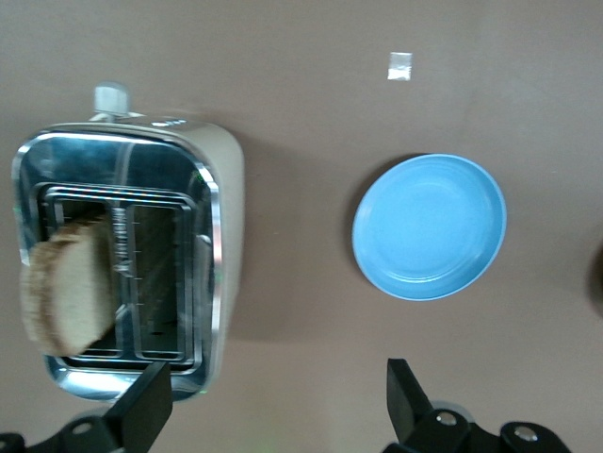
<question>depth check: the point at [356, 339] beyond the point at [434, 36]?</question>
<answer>Yes</answer>
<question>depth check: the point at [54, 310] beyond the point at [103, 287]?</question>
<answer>No</answer>
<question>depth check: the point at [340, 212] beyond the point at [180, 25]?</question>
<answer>Yes</answer>
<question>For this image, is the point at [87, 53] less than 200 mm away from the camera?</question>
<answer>No</answer>
